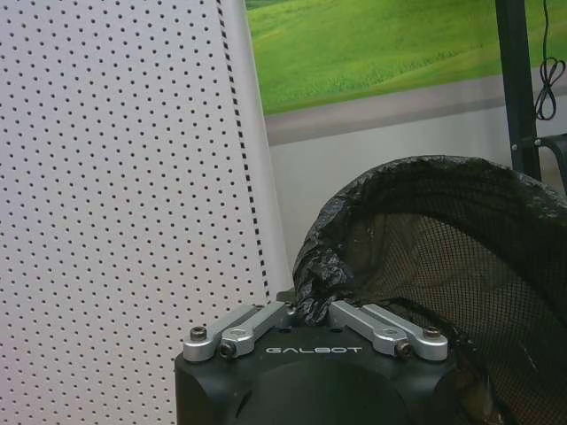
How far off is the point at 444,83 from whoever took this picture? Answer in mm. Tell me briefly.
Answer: It's about 925 millimeters away.
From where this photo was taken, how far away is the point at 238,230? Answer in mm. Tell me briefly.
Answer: 441 millimeters or so.
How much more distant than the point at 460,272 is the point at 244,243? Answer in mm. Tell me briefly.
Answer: Roughly 179 millimeters farther from the camera.
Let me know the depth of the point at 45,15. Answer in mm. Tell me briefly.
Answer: Roughly 420 millimeters from the viewpoint.
